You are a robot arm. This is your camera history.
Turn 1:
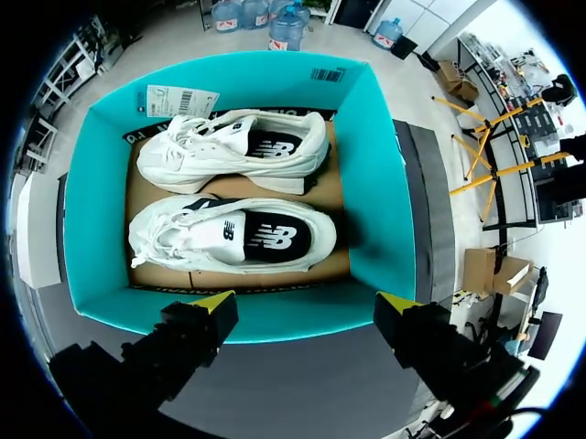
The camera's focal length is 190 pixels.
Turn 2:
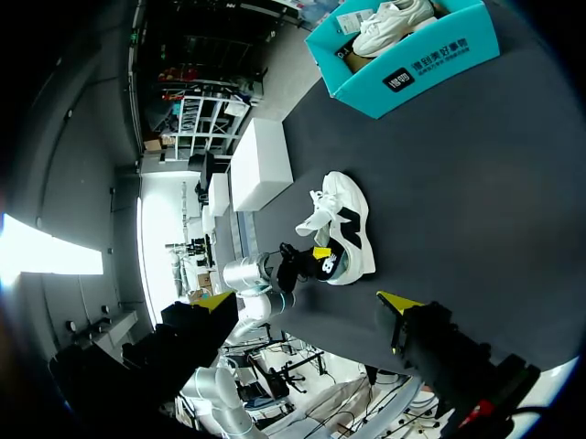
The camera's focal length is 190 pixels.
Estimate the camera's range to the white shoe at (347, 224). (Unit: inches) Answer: About 17.5 in.
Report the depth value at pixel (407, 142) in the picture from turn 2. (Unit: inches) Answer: Depth: 13.9 in.
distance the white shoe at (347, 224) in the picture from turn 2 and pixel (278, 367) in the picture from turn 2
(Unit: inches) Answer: 153.9 in or so.
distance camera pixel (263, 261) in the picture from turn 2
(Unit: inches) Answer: I'd say 20.3 in.
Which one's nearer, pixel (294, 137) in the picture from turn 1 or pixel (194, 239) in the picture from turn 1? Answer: Pixel (194, 239) in the picture from turn 1 is closer.
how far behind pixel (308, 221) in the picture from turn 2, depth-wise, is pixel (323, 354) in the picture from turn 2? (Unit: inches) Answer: About 58.2 in.
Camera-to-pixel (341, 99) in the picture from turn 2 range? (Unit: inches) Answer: Close to 12.8 in.
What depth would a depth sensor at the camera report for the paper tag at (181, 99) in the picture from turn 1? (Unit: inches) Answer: Maybe 7.1 in.
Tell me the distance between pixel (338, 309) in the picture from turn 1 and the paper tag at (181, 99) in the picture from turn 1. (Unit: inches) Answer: It comes to 12.9 in.
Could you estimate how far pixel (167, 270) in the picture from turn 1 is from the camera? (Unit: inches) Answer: Roughly 9.5 in from the viewpoint.
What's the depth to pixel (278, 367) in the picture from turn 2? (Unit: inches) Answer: Maybe 119.9 in.
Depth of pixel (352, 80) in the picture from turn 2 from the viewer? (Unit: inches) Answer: Depth: 10.8 in.
